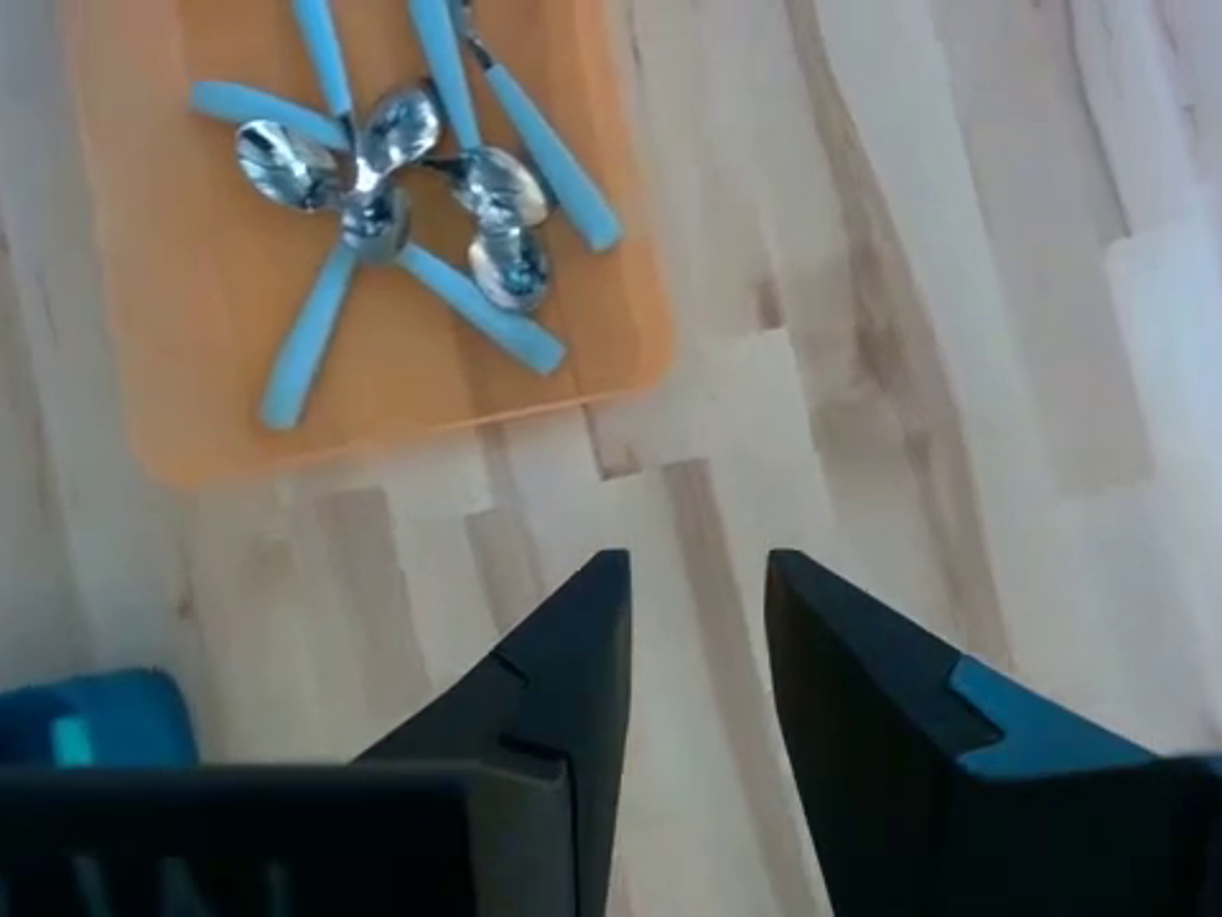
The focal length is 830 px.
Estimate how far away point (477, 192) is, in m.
0.34
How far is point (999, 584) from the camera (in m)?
0.34
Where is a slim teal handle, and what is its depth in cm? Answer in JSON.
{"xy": [594, 217], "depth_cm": 33.6}
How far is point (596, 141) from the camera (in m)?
0.34
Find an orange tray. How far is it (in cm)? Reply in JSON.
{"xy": [210, 253], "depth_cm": 34.6}
